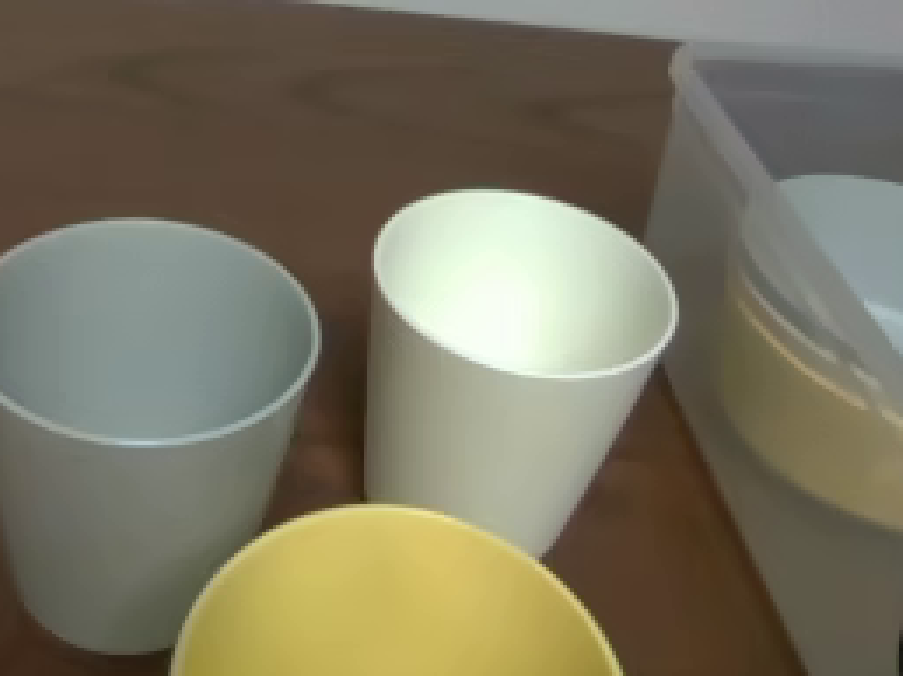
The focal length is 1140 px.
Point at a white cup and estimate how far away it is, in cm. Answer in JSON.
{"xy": [523, 295], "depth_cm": 32.1}
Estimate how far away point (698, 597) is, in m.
0.312
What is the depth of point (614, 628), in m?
0.300
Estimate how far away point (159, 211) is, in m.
0.431
